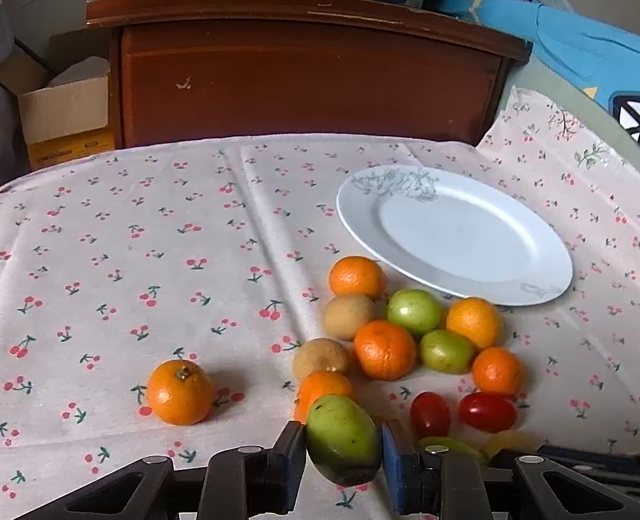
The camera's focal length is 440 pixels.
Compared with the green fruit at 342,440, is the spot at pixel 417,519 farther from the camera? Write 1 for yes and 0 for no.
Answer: 1
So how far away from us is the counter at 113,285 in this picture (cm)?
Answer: approximately 25.6 centimeters
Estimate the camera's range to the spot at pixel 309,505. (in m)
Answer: approximately 0.159 meters
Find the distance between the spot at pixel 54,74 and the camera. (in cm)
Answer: approximately 62.9 centimeters
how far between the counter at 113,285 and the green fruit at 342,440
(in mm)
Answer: approximately 194 millimeters
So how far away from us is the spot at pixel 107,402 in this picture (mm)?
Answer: approximately 187 millimeters
